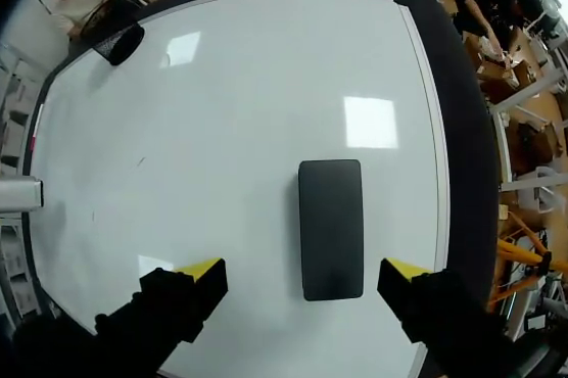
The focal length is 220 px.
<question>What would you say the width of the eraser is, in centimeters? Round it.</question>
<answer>5 cm</answer>
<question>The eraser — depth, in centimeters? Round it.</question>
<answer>15 cm</answer>
